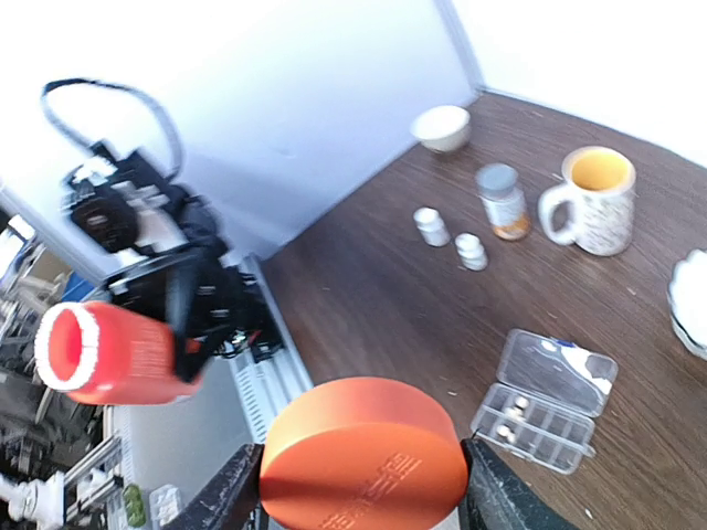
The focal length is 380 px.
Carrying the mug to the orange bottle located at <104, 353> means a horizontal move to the left in the frame.
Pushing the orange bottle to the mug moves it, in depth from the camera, farther
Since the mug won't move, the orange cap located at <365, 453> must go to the right in the image to meet it.
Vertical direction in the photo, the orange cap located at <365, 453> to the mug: up.
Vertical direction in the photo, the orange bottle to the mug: up.
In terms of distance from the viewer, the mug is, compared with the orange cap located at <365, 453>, farther.
